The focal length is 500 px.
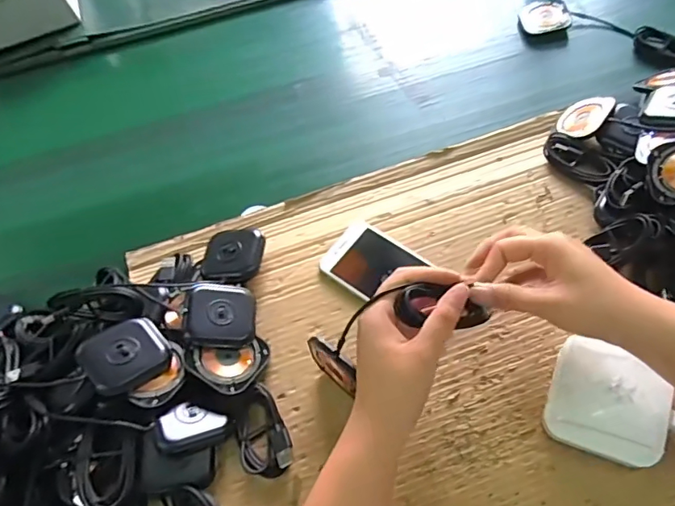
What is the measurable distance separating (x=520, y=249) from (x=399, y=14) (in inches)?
18.50

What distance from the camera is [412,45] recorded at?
65.9 cm

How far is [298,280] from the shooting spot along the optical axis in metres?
0.490

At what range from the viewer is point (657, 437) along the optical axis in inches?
13.25

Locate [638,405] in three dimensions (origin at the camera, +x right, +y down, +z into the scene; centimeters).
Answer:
(23.3, 11.8, 34.7)

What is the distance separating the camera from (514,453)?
374mm

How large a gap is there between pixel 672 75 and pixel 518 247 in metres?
0.332

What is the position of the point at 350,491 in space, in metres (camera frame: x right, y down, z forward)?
(0.010, 0.154, 0.316)

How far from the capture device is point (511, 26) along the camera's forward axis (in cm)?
62.5

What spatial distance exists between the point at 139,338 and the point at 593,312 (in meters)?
0.358

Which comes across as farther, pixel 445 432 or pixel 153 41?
pixel 153 41

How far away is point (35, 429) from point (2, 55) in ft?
1.862

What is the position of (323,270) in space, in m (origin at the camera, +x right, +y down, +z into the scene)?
(-0.010, 0.018, 0.484)

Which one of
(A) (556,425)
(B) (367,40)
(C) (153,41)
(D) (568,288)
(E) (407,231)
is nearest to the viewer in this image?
(D) (568,288)

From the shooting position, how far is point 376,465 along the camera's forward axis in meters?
0.322

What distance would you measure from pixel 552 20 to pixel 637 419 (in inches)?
19.75

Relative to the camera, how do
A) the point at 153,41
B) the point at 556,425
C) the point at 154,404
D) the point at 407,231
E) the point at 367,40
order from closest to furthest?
the point at 556,425 < the point at 154,404 < the point at 407,231 < the point at 367,40 < the point at 153,41

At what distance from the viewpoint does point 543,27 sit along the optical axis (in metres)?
0.610

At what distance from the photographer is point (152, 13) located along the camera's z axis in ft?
2.517

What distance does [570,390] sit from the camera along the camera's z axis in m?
0.363

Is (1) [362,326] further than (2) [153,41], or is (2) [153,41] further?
(2) [153,41]

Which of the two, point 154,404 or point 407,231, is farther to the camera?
point 407,231

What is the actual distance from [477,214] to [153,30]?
0.539 m
